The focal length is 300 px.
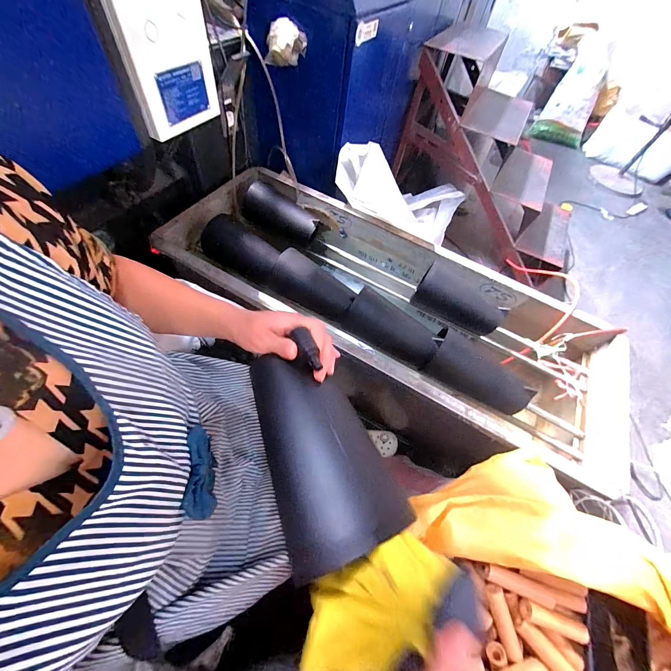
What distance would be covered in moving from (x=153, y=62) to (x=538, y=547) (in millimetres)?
909

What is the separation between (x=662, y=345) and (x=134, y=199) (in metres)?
2.366

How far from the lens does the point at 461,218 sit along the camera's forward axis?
206.9 centimetres

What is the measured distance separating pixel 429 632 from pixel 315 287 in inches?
27.84

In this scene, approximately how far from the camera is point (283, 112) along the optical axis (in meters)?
1.058

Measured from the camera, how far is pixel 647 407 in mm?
1280

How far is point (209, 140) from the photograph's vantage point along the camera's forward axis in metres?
0.927

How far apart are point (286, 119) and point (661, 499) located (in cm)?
198.4

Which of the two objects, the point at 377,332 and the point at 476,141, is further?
the point at 476,141

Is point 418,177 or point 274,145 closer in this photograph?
point 274,145

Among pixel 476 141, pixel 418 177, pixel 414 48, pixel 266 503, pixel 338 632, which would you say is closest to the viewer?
pixel 338 632

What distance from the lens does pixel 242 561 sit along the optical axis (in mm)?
387

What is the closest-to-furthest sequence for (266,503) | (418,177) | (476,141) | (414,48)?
(266,503) < (414,48) < (476,141) < (418,177)

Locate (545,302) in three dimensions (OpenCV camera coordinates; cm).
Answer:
(60.4, -9.4, 85.0)

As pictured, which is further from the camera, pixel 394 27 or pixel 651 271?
pixel 651 271

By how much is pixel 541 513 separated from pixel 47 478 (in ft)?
1.745

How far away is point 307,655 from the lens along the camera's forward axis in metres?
0.246

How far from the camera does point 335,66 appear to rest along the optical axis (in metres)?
0.911

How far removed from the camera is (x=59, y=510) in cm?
19.4

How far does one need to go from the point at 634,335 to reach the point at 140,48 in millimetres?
2122

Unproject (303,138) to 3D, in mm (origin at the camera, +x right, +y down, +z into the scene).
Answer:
(-122, -758, 1135)

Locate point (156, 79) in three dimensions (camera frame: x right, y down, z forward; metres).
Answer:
(-0.300, -0.430, 0.496)

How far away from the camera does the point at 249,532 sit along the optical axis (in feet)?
1.373
